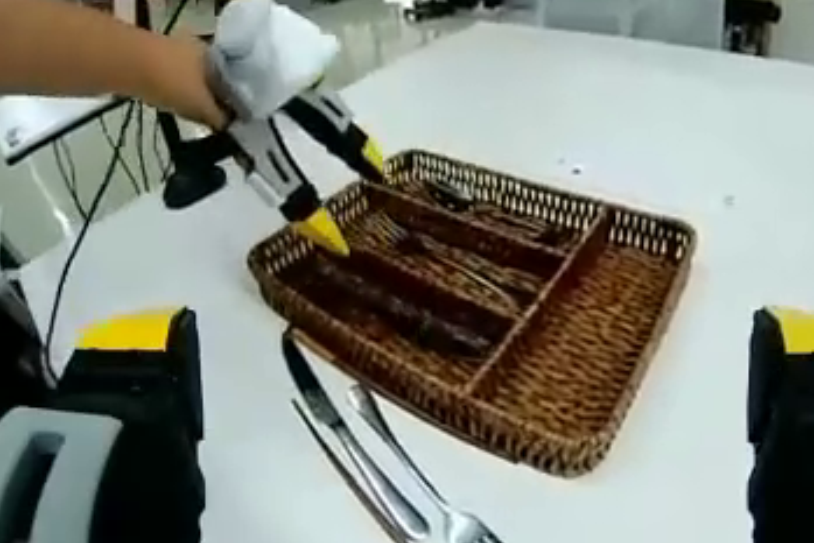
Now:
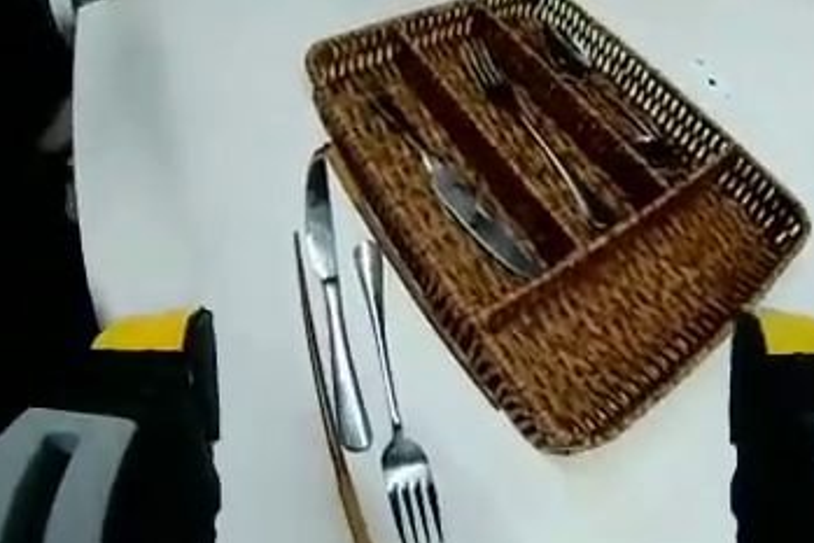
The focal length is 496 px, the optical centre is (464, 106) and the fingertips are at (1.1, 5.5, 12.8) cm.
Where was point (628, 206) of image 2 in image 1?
[544, 283]
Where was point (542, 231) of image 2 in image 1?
[485, 325]
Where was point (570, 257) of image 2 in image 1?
[513, 329]
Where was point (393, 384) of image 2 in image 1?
[424, 477]
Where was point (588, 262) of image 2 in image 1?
[531, 329]
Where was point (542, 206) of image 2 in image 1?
[476, 304]
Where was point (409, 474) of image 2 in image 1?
[466, 530]
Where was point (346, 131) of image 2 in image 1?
[304, 305]
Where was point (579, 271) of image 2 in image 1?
[527, 340]
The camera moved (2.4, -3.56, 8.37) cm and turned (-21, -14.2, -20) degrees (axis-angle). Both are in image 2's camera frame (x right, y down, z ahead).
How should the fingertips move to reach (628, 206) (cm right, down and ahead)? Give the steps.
Match in image 1: (544, 283)
Lens distortion: too large to triangulate
Estimated depth ≈ 35.5 cm
Right of the camera ≈ 12.4 cm
Down from the camera ≈ 7.5 cm
Offset = (right, down, depth) - fingertips = (12.4, 7.5, 35.5) - (1.1, 5.5, 12.8) = (11.3, 2.0, 22.7) cm
Between the fingers? no
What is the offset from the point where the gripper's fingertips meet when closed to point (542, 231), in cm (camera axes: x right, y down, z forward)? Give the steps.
Match in image 1: (485, 325)
Lens distortion: too large to triangulate
Estimated depth ≈ 31.5 cm
Right of the camera ≈ 5.1 cm
Down from the camera ≈ 8.2 cm
Offset = (right, down, depth) - fingertips = (5.1, 8.2, 31.5) - (1.1, 5.5, 12.8) = (4.0, 2.7, 18.7) cm
Between the fingers? no
